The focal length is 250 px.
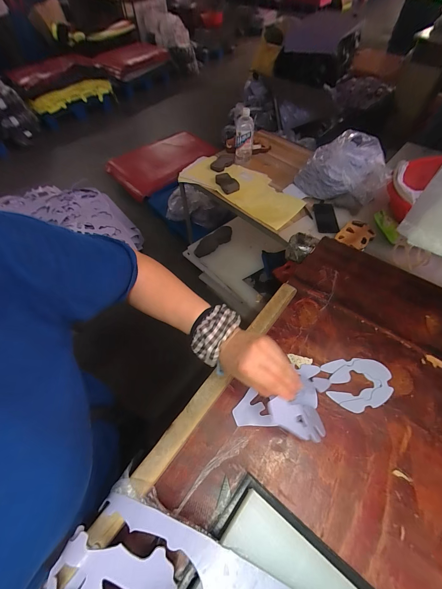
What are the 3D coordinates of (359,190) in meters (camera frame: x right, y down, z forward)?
(0.504, -0.377, 0.914)

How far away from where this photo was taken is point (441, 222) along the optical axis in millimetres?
349

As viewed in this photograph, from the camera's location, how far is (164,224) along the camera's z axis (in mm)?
1804

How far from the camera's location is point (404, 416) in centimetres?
41.5

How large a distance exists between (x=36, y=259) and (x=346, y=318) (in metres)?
0.524

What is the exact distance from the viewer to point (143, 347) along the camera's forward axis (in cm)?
146.2

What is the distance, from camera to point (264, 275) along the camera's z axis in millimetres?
1325

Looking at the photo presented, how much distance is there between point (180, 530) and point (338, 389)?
0.314m

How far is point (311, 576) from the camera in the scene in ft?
0.954

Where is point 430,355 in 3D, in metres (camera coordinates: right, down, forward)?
(0.392, 0.115, 0.471)

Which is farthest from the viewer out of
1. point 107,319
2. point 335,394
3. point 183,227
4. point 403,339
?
point 183,227

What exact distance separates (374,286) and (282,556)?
19.48 inches

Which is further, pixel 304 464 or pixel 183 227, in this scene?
pixel 183 227

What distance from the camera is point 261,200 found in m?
1.037

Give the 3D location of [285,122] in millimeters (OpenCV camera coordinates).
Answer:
(571, -1521, 2214)

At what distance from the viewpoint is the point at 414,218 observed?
1.216ft

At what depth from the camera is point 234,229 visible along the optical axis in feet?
4.927

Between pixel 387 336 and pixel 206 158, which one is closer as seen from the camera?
pixel 387 336

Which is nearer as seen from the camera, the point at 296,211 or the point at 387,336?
the point at 387,336

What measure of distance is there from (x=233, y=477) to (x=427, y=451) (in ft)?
0.992

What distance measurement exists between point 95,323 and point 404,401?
1.458 metres

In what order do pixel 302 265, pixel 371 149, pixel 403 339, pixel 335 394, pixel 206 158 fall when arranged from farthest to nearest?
pixel 206 158 → pixel 371 149 → pixel 302 265 → pixel 403 339 → pixel 335 394

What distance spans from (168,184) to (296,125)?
4.360ft
